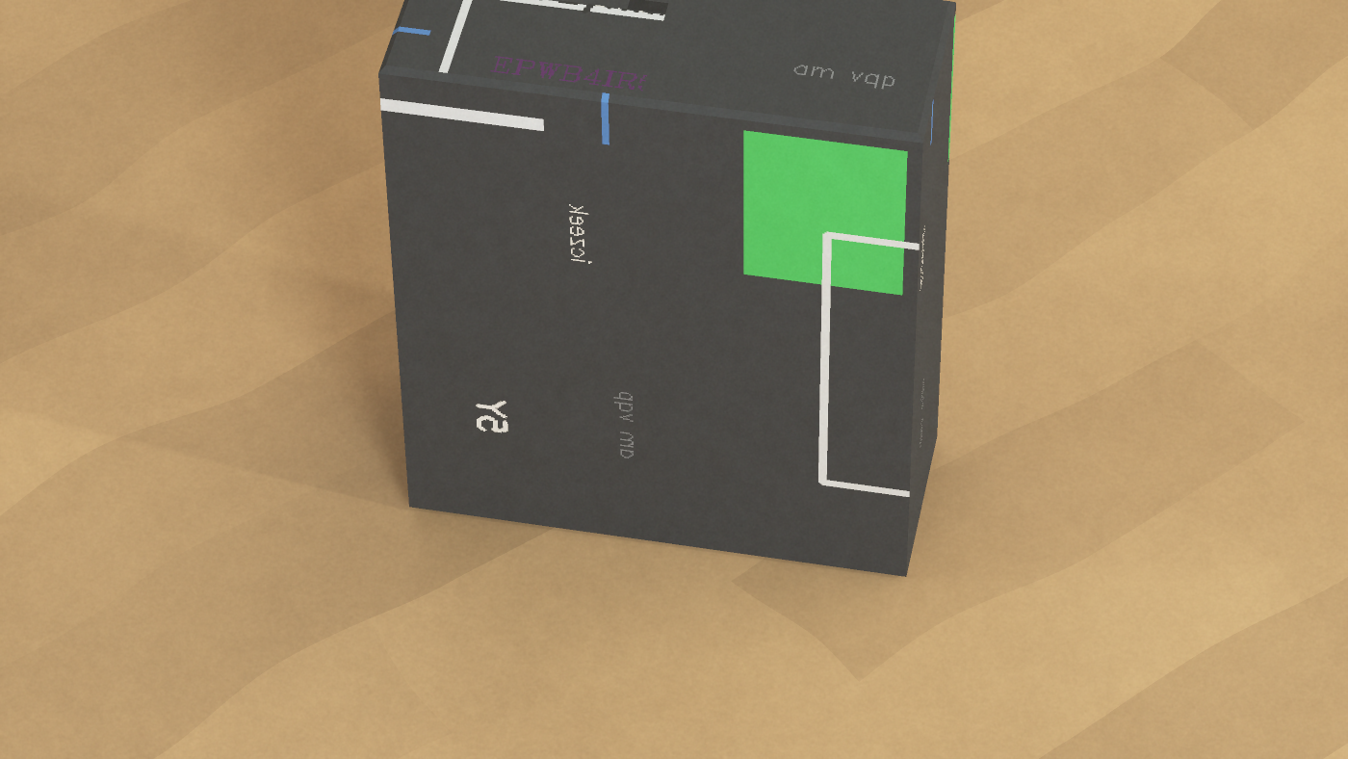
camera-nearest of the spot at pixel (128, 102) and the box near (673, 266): box near (673, 266)
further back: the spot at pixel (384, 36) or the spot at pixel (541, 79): spot at pixel (384, 36)
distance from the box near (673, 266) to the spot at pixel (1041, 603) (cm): 7
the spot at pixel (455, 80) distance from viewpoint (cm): 59
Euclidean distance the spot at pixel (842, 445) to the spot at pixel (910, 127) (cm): 6
